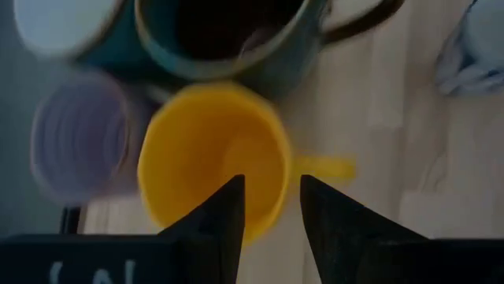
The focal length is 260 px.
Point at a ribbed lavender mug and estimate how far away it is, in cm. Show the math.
Location: (91, 121)
Endpoints: (74, 204), (102, 73)
Size in the image = √((102 − 74)² + (204 − 73)²) = 134 px
True size ≈ 8.0 cm
Depth = focal length × true size ÷ size in the image = 260 × 8.0 ÷ 134 = 15.5 cm
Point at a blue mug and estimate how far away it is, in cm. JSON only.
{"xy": [266, 63], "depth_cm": 12.6}
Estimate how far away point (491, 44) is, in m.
0.215
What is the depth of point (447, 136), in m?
0.306
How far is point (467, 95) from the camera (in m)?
0.305
